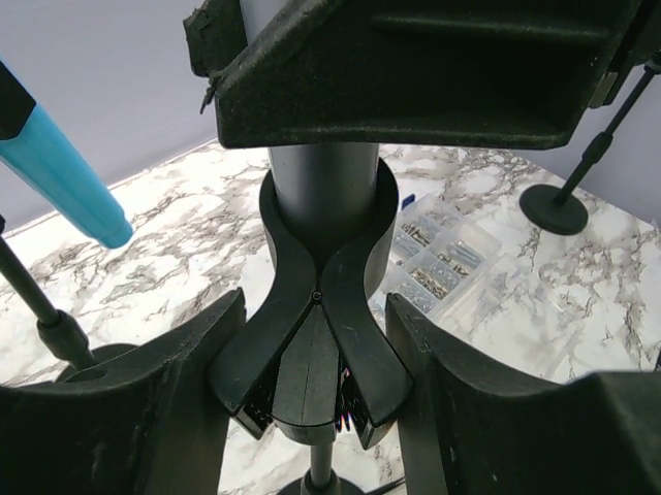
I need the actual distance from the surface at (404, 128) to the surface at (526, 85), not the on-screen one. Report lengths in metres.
~0.031 metres

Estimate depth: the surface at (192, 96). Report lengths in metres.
~0.620 metres

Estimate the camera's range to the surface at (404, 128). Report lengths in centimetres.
~8.8 centimetres

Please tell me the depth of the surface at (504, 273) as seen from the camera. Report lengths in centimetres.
~57.0 centimetres

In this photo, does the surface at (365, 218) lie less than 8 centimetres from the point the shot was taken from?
no

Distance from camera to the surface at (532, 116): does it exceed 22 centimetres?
no

